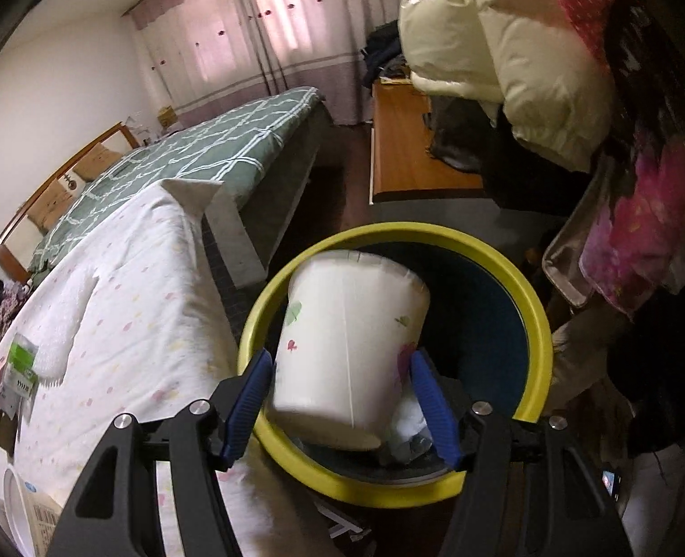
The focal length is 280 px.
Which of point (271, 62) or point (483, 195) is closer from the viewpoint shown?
point (483, 195)

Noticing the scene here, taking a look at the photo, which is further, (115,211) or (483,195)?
(483,195)

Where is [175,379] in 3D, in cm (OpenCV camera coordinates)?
(-10.3, 6.2, 13.9)

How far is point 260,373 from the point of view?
100mm

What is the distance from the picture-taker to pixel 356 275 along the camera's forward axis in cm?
11.9

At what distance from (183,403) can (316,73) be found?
9.504 ft

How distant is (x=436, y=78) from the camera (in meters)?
0.226

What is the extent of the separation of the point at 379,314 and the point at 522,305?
0.142m

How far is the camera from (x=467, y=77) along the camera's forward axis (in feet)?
0.632

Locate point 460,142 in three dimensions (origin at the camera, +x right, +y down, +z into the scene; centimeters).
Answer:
(25.4, -29.3, 50.5)

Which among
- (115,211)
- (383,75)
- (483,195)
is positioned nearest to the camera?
(115,211)

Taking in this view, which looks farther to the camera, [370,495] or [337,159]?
[337,159]

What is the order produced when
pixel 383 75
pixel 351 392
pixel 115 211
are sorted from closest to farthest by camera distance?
1. pixel 351 392
2. pixel 115 211
3. pixel 383 75

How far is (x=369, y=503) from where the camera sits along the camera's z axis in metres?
0.113

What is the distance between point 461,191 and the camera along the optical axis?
1.637 feet

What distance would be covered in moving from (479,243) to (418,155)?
49.0cm

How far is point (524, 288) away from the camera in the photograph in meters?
0.181

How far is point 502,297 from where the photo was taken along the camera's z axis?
206 mm

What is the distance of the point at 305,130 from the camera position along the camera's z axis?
4.613ft

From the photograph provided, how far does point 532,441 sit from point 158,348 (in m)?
0.211

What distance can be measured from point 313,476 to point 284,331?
0.294ft

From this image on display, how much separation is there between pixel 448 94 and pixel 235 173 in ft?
2.448

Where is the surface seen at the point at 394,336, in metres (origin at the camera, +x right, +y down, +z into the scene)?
(0.022, 0.024, 0.112)
